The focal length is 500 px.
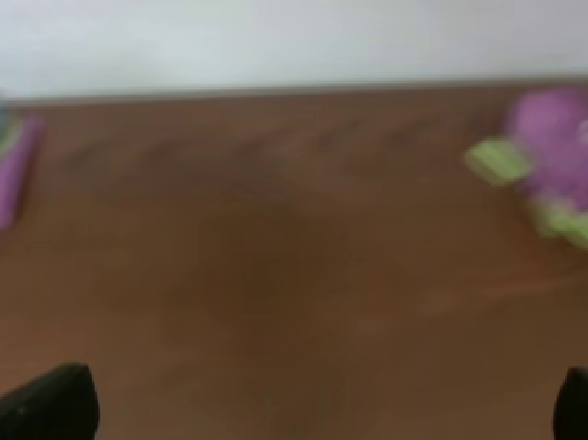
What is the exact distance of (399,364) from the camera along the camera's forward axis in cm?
51.0

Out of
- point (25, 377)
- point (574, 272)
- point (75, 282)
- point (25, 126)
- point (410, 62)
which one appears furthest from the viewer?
point (410, 62)

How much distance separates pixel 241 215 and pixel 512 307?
0.329 metres

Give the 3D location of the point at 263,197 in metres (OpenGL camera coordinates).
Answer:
(-0.035, 0.027, -0.590)

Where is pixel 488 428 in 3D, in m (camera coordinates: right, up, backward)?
(0.195, -0.209, -0.488)

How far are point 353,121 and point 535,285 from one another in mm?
312

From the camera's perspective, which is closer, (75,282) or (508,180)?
(75,282)

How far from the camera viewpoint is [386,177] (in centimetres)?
63.4

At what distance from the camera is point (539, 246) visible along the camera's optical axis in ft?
2.022

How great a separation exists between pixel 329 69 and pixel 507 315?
401 mm

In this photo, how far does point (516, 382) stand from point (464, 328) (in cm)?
7.6

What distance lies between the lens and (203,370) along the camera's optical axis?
1.573 feet

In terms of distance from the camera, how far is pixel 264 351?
49.7cm

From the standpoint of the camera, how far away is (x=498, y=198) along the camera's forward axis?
2.117 feet

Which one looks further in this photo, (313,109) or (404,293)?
(313,109)

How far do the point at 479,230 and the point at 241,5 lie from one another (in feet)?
1.309

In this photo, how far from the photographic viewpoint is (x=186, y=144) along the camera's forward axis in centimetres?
61.3

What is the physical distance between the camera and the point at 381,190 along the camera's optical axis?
0.623 metres

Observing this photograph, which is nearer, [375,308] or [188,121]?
[375,308]

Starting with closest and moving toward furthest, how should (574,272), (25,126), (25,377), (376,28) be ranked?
(25,377) < (25,126) < (574,272) < (376,28)

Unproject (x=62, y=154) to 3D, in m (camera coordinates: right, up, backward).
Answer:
(-0.263, 0.075, -0.580)

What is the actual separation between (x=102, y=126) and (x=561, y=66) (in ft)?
2.342

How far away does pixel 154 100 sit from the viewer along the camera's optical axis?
641 mm
